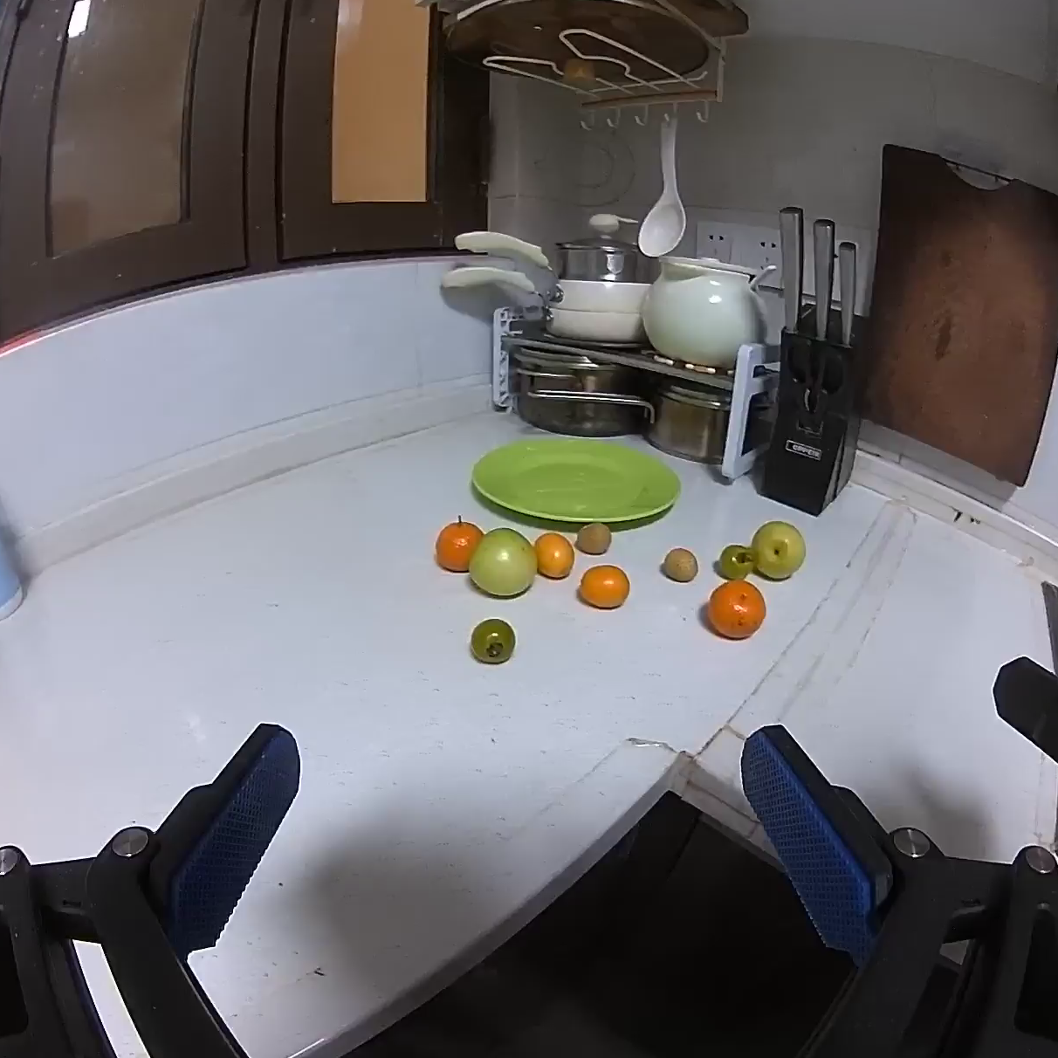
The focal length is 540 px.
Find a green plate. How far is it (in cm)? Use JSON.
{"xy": [553, 477], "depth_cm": 59.6}
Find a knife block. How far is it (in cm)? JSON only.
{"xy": [810, 457], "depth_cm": 52.8}
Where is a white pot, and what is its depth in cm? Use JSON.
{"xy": [703, 312], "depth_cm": 52.8}
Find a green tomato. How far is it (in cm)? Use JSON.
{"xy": [494, 639], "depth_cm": 33.8}
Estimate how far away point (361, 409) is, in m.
0.68
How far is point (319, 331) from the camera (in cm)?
59.1
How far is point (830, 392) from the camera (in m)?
0.47
